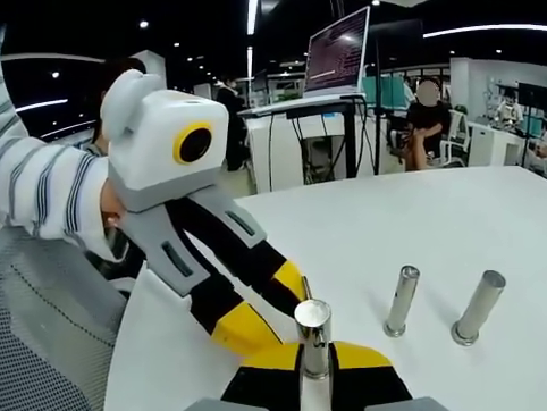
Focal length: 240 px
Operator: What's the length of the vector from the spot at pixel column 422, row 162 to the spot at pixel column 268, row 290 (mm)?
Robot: 1999 mm
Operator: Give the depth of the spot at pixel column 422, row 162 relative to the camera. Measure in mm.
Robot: 1681 mm
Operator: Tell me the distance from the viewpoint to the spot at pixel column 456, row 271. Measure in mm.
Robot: 195 mm
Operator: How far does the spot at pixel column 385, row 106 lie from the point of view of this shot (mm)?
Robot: 1516 mm
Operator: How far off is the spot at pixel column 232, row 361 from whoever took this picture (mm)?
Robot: 156 mm
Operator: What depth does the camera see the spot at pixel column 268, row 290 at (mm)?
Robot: 147 mm
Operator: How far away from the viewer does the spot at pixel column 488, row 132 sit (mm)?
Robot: 2103 mm
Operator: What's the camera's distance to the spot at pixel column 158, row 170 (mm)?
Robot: 123 mm
